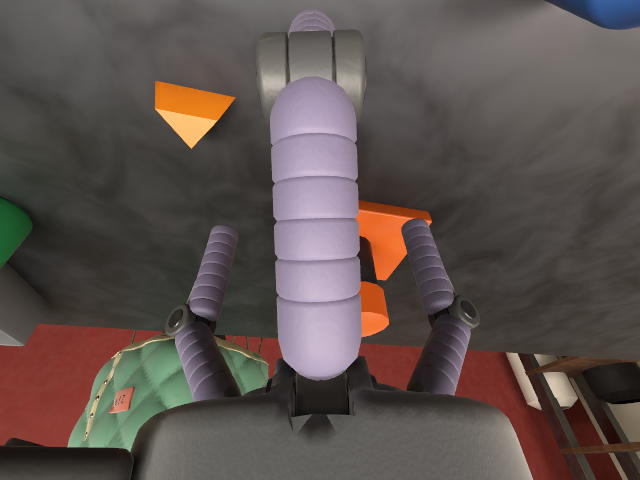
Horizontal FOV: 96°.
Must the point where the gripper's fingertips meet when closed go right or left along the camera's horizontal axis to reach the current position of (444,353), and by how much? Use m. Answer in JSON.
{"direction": "right", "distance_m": 0.044}

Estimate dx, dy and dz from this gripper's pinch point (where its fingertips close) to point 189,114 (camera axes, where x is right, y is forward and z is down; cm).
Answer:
(-7.9, 4.6, -5.2)

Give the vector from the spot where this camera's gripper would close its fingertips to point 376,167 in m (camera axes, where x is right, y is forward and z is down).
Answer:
(0.048, 0.110, -0.036)

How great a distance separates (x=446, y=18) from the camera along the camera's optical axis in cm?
16.3

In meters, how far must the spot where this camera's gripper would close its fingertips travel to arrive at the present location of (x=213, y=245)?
0.06

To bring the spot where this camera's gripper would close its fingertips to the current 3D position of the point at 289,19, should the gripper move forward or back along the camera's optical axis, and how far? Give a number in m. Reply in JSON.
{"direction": "forward", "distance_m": 0.031}

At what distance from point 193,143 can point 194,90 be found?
34mm

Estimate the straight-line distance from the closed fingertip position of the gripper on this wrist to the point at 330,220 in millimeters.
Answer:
92

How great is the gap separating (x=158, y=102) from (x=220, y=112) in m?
0.04

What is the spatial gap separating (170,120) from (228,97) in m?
0.04

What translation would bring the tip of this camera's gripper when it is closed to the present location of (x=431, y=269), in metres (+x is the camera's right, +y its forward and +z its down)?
(0.050, -0.003, 0.038)

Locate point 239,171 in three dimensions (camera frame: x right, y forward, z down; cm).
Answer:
(-6.7, 24.0, -5.7)

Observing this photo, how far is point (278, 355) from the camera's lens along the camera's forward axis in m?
2.16

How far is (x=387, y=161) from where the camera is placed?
0.24 meters

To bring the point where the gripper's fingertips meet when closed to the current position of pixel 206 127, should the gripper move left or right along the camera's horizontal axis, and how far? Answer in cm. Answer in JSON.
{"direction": "left", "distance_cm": 7.1}

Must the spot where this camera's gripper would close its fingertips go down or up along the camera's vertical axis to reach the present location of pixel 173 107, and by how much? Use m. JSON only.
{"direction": "up", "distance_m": 0.056}

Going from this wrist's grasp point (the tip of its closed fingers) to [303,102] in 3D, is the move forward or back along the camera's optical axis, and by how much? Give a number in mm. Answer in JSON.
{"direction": "back", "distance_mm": 91}

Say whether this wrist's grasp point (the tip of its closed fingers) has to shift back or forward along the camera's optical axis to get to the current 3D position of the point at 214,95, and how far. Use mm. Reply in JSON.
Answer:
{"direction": "forward", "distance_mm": 59}

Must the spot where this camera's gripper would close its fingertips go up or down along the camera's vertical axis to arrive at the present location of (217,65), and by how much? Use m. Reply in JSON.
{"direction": "up", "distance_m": 0.084}

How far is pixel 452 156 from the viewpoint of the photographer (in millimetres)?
234
